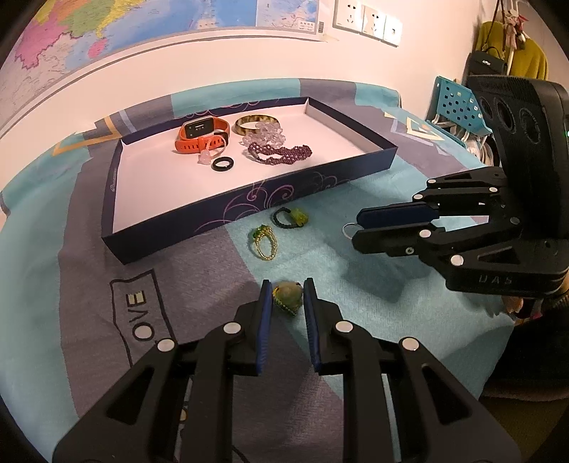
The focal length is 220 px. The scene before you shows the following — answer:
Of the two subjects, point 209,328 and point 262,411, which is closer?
point 262,411

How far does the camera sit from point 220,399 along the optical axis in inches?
1.78

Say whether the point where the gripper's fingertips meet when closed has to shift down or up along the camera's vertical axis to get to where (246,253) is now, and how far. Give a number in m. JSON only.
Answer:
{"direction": "up", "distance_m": 0.019}

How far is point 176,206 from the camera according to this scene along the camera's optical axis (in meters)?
0.171

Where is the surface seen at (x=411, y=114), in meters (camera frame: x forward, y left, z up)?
(0.454, -0.333, 0.308)

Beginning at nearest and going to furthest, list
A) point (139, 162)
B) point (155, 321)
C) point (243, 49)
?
point (155, 321)
point (139, 162)
point (243, 49)

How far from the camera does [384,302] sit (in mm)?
132

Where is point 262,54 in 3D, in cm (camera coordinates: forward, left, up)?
(31.0, 4.4, 32.8)

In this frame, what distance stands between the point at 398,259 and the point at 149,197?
0.737ft

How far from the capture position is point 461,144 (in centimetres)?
60.3

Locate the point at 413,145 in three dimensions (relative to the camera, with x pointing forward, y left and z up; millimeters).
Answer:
(304, -215, 142)

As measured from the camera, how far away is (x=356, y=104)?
472 mm

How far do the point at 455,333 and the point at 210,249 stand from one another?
19.4 cm

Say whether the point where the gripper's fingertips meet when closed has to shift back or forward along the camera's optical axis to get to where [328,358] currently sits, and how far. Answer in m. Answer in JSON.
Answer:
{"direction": "back", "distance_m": 0.064}

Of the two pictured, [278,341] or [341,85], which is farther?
[341,85]

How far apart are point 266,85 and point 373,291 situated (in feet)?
1.285

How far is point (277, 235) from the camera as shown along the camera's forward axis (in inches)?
6.40

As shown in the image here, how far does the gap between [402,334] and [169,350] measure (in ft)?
0.433

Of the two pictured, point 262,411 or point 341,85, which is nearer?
point 262,411

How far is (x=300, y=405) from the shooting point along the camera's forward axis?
0.088 meters

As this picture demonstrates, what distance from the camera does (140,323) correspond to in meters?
0.105

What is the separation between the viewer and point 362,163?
20.2cm

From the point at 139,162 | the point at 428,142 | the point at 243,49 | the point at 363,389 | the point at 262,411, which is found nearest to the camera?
the point at 363,389

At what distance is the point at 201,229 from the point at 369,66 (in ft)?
1.905

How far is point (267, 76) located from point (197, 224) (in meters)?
0.359

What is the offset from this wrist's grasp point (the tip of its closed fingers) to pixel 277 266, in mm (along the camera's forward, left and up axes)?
(15, 6, 10)

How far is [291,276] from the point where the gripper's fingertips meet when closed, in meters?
0.012
